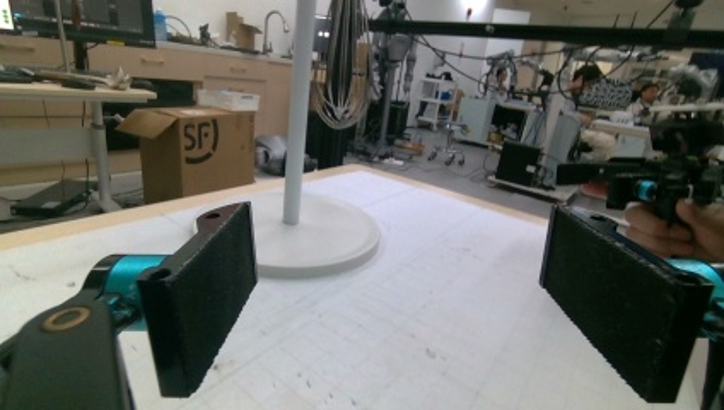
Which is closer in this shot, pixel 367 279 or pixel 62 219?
pixel 367 279

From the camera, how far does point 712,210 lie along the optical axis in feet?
1.068

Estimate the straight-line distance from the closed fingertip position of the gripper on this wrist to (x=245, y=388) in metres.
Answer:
0.169

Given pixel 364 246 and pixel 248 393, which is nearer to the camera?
pixel 248 393

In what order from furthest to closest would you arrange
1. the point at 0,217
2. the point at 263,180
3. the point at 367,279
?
the point at 263,180, the point at 0,217, the point at 367,279

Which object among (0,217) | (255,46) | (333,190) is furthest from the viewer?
(255,46)

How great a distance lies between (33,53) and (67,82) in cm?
79.1

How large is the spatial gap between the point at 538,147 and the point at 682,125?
115.94 inches

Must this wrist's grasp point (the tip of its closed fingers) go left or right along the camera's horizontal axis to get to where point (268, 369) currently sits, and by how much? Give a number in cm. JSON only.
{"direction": "left", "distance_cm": 6.9}

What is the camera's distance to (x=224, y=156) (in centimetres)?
188.1

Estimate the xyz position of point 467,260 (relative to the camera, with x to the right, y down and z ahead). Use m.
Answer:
(0.120, 0.063, 0.423)

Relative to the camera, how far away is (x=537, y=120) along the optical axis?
348.0 cm

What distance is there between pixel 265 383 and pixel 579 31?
3.642 feet

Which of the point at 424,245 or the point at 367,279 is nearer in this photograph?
the point at 367,279

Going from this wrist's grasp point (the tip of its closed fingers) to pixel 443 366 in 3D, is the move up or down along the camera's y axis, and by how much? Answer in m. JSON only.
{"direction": "down", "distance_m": 0.106}

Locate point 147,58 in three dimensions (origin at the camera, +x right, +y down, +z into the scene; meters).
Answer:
(-1.289, -0.879, 2.212)

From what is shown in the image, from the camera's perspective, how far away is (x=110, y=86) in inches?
54.48

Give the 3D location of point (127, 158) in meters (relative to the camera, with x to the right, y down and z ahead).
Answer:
(-1.466, -0.294, 2.298)

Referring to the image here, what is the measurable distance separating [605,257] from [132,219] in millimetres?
456

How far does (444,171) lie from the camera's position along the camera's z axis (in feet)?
11.308

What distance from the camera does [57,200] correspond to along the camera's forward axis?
5.695 ft

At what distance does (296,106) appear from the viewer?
14.99 inches

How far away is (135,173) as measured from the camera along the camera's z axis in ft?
7.717

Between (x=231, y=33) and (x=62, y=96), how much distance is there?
6.530 ft

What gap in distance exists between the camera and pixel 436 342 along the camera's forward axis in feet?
0.931

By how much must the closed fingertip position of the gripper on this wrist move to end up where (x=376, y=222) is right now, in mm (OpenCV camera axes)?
(10, 16, 380)

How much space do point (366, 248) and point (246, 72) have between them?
2.716 meters
